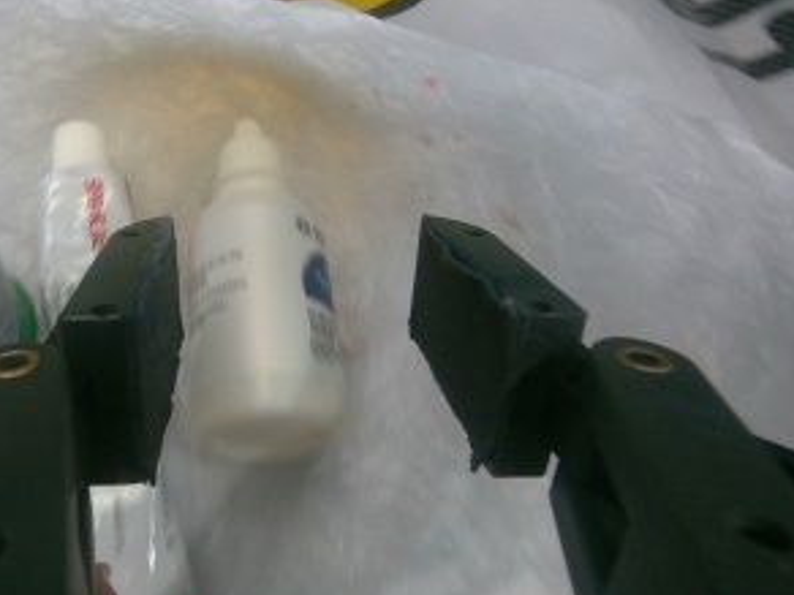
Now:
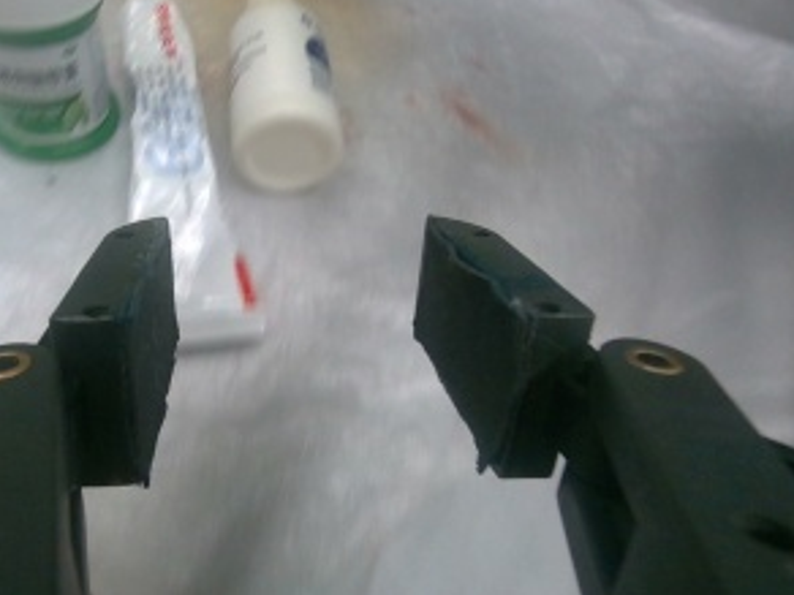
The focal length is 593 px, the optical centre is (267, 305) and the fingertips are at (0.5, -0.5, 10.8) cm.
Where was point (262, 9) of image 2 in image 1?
[240, 208]
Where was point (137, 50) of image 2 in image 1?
[56, 245]
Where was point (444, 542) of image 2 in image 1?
out of view
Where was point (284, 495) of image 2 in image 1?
out of view
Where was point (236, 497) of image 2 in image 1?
out of view
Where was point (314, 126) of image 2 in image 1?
[311, 414]
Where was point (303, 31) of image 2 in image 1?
[299, 245]
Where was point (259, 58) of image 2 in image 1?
[236, 295]
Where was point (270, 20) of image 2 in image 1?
[252, 228]
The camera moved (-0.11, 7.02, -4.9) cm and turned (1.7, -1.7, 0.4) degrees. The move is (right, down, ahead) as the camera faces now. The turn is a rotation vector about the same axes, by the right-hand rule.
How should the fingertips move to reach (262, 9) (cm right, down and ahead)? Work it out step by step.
Same point in image 1: (240, 208)
Lens distortion: small
Without the rotation = (240, 208) rotated by (-1.7, 1.7, -0.4) degrees = (257, 226)
Shift in y = 226 - 9 = 217 px
Pixels from centre = 226 - 305 = -79 px
Depth = (focal length · move down - pixels from centre · move ahead) / shift = (593 · 7.02 - (-79) · (-4.9)) / 217 = (4162.86 - 387.1) / 217 = 3775.76 / 217 = 17.4 cm
Right of the camera = (x - centre x) · depth / focal length = (262 - 267) · 17.4 / 593 = -0.1 cm
Down from the camera = (y - centre y) · depth / focal length = (9 - 305) · 17.4 / 593 = -8.7 cm
Offset = (right, down, depth) - fingertips = (-0.1, -8.7, 17.4) - (0.5, -0.5, 10.8) = (-0.6, -8.2, 6.6) cm
Would closing now pinch that exact spot? no
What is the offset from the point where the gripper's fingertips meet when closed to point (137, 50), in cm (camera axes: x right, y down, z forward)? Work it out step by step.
Same point in image 1: (56, 245)
Lens distortion: small
Without the rotation = (56, 245) rotated by (-1.7, 1.7, -0.4) degrees = (76, 265)
Shift in y = 265 - 50 = 215 px
Pixels from centre = 265 - 305 = -40 px
Depth = (focal length · move down - pixels from centre · move ahead) / shift = (593 · 7.02 - (-40) · (-4.9)) / 215 = (4162.86 - 196) / 215 = 3966.86 / 215 = 18.5 cm
Right of the camera = (x - centre x) · depth / focal length = (137 - 267) · 18.5 / 593 = -4.1 cm
Down from the camera = (y - centre y) · depth / focal length = (50 - 305) · 18.5 / 593 = -8.0 cm
Offset = (right, down, depth) - fingertips = (-4.1, -8.0, 18.5) - (0.5, -0.5, 10.8) = (-4.6, -7.5, 7.7) cm
Would closing now pinch that exact spot? no
